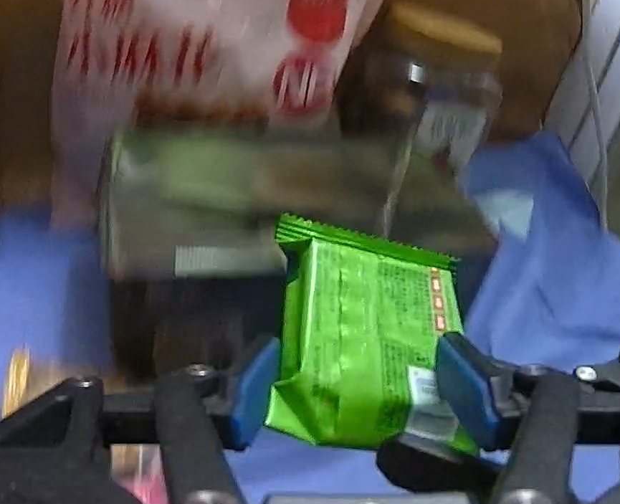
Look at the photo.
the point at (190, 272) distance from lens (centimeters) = 22
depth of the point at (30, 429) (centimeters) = 8
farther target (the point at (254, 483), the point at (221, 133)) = point at (221, 133)
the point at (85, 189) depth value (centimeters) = 35
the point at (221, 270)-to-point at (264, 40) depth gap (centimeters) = 9
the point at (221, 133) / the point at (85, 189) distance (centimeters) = 11
